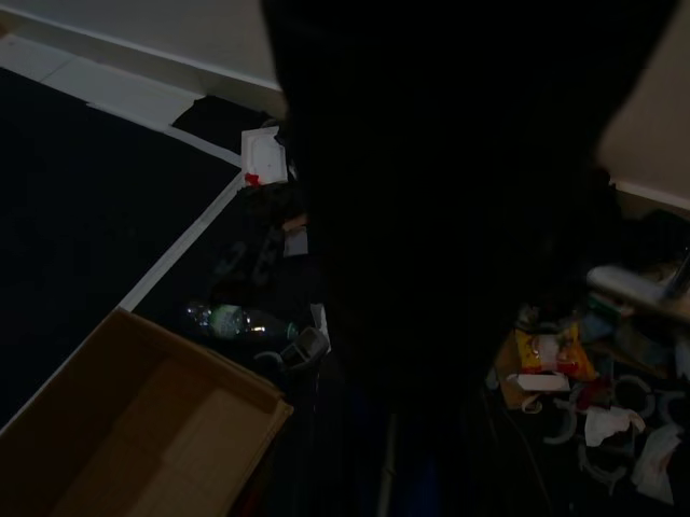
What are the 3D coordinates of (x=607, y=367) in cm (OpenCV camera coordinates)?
(38.7, 16.5, 65.5)

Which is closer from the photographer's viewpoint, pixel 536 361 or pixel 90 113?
pixel 536 361

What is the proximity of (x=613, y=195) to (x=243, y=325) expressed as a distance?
646 millimetres

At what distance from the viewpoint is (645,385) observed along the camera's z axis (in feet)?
2.135

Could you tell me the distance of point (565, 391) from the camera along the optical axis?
0.645m

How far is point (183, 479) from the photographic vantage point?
0.614 metres

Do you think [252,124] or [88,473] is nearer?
[88,473]

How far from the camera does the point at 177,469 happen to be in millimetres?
622

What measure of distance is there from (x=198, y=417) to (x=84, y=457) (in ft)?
0.547

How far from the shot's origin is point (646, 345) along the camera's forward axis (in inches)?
26.69

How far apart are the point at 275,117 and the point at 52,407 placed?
30.17 inches

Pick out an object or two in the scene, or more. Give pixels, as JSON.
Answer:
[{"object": "clear plastic bottle", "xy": [232, 320]}]

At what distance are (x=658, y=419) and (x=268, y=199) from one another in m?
0.739

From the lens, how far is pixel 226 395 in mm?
675

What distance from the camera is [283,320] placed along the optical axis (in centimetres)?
73.9

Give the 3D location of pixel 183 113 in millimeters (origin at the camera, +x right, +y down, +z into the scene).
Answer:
(-425, -371, 1117)

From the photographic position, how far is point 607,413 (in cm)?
61.8

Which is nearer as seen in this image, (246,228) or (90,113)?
(246,228)
